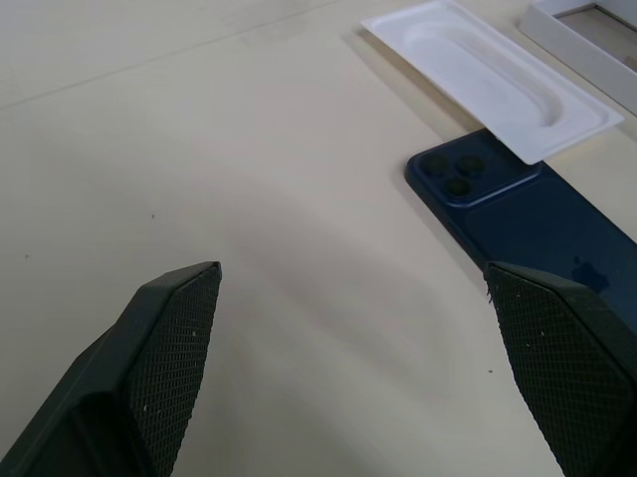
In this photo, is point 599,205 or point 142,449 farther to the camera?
point 599,205

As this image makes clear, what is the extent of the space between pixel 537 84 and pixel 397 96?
0.100m

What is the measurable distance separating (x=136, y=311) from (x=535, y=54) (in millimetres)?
329

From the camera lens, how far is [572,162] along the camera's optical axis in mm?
229

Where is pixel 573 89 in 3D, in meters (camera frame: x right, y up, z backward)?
(0.168, 0.100, -0.254)

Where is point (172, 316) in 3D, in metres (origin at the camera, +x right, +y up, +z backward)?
(-0.026, -0.014, -0.071)

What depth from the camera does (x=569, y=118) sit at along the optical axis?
24.6 cm

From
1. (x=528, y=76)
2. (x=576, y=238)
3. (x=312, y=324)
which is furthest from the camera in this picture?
(x=528, y=76)

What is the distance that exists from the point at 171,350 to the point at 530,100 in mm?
277

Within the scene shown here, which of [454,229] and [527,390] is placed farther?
[454,229]

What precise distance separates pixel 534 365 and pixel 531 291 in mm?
15

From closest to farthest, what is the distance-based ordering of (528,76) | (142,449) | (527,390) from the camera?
1. (142,449)
2. (527,390)
3. (528,76)

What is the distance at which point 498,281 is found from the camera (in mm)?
96

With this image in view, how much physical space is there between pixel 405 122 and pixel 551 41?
14.5 cm

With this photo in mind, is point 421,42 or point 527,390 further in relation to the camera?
point 421,42

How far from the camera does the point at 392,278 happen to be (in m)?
0.179

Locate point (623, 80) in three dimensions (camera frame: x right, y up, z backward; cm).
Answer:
(19.9, 10.5, -25.2)

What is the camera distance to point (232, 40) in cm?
28.1

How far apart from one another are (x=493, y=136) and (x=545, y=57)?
0.118 meters

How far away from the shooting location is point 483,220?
0.646 ft

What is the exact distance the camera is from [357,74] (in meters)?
0.265

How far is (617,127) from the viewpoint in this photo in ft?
0.813

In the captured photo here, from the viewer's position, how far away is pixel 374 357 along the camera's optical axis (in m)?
0.149
